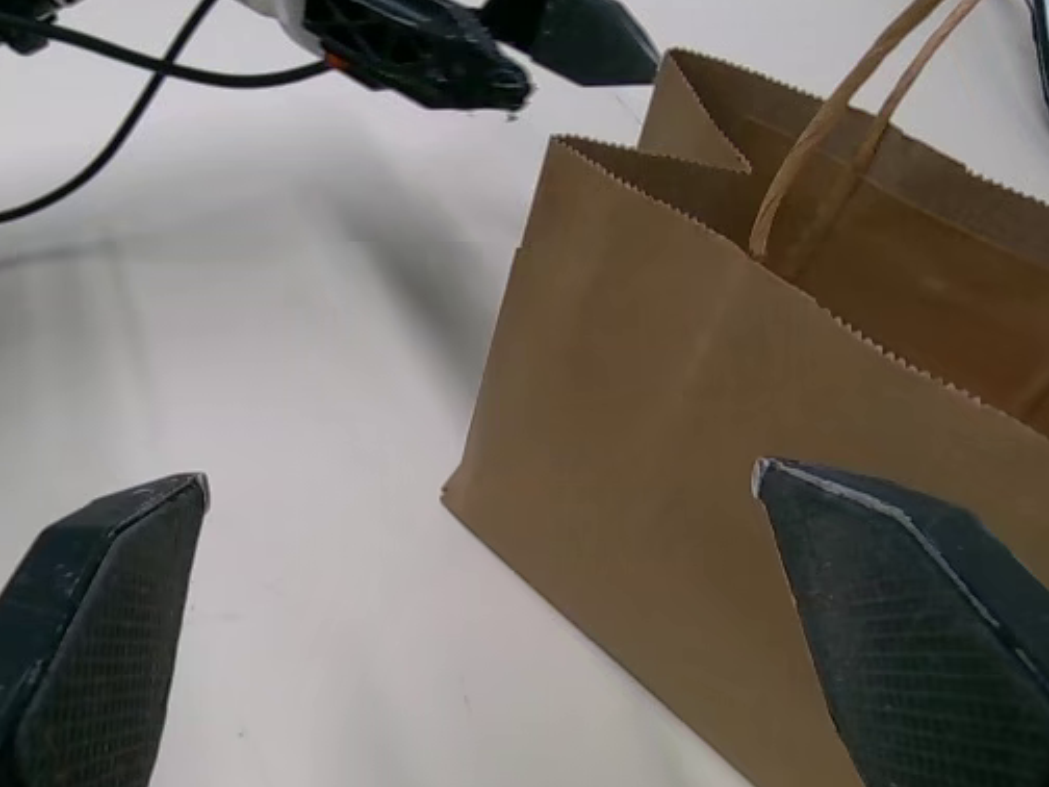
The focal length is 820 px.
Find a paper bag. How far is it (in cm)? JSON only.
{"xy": [662, 361], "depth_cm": 19.7}
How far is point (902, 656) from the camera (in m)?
0.074
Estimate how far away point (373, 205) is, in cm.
40.1
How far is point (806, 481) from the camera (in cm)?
9.2
